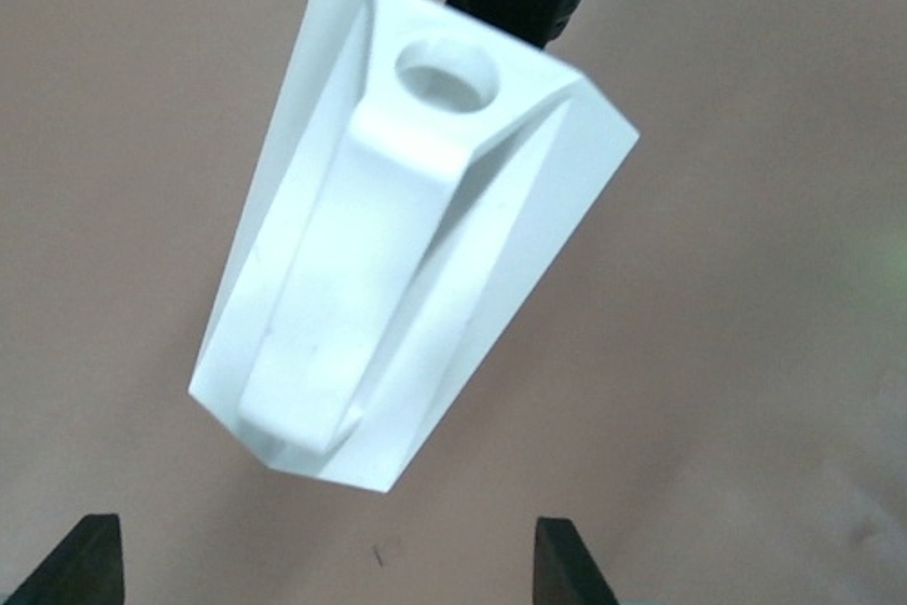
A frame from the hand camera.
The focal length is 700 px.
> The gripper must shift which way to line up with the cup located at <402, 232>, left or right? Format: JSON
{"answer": "right"}
